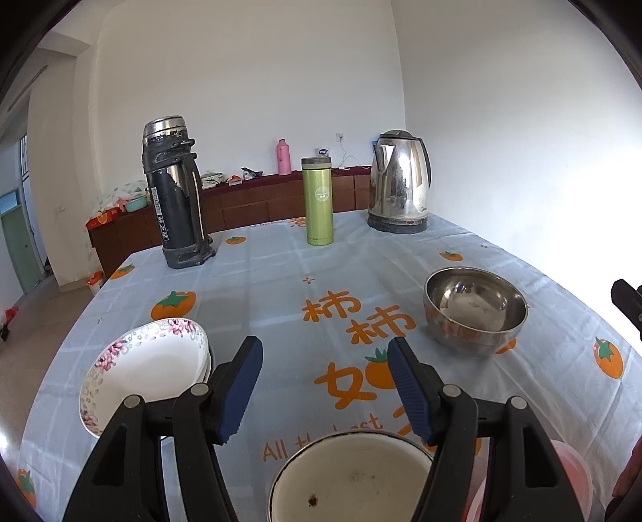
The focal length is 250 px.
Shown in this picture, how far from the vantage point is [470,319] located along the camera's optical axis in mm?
240

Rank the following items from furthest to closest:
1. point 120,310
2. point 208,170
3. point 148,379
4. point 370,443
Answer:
1. point 208,170
2. point 120,310
3. point 148,379
4. point 370,443

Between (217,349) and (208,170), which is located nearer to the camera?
(217,349)

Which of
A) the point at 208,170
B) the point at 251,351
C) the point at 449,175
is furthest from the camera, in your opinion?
the point at 208,170

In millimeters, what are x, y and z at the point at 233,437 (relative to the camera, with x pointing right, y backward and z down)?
(-79, -173, 141)

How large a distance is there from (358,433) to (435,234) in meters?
0.53

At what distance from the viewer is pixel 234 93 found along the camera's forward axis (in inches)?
71.87

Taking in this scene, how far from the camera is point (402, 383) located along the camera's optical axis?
0.10 meters

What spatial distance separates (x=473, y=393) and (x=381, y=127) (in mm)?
2785

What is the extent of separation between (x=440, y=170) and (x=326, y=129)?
3.988 feet

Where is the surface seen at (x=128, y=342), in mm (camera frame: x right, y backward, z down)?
(-245, -229, 82)

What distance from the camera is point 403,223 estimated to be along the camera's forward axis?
1.824 ft

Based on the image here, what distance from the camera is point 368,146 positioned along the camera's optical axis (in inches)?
93.96

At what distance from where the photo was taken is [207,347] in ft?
0.68

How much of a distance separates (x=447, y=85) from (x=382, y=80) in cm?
83.5

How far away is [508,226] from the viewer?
4.591ft

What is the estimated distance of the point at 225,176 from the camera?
2.20 m

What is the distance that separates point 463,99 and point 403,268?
2.03 meters

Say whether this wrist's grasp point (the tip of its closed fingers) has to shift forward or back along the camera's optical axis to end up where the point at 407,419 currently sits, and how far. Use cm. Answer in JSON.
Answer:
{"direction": "forward", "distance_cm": 5.1}

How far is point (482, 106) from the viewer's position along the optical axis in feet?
4.07

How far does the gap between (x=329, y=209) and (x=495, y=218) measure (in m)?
1.68

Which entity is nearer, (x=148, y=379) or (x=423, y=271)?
(x=148, y=379)

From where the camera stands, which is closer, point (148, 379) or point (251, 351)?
point (251, 351)

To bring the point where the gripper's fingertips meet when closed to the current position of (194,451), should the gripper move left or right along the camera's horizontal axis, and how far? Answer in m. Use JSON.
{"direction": "left", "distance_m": 0.035}

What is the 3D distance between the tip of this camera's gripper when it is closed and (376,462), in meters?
0.11

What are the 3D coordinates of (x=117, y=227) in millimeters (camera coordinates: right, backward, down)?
(-2012, -1748, -478)

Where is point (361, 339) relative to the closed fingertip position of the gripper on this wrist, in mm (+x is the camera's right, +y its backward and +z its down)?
(44, -147, 38)
